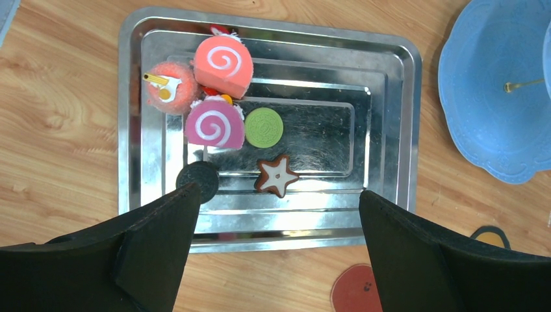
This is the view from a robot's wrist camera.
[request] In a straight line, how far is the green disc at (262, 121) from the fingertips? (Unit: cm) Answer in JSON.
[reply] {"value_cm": 17.7}
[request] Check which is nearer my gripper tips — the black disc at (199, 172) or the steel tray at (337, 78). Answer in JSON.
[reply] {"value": "black disc"}
